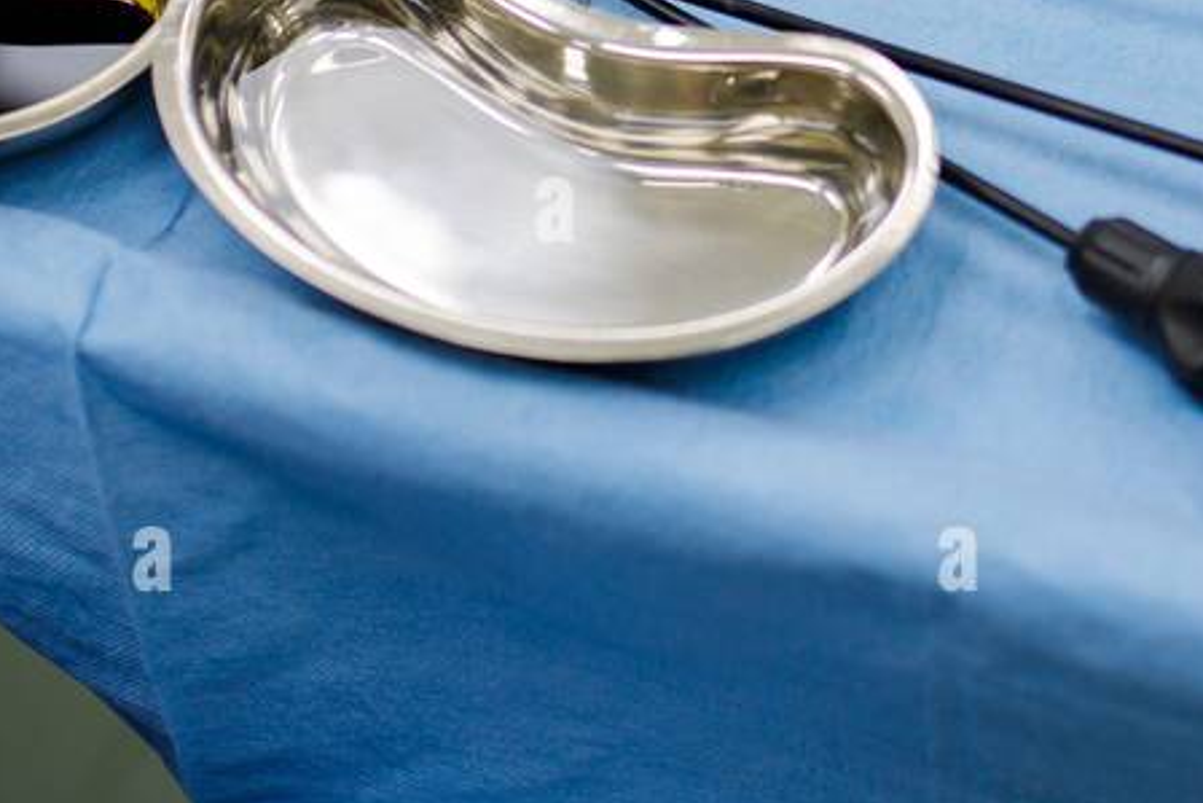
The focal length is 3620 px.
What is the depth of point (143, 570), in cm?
80.3
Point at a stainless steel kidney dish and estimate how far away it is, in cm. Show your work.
Pixel: (522, 143)
Edge pixels: (159, 60), (906, 240)
Apparent size = sqrt((906 - 159)^2 + (240 - 60)^2) = 768 px
Physical size ≈ 17.0 cm
Distance = focal length * physical size / apparent size = 3620 * 17.0 / 768 = 80.1 cm
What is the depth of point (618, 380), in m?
0.762
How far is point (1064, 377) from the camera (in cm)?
76.8
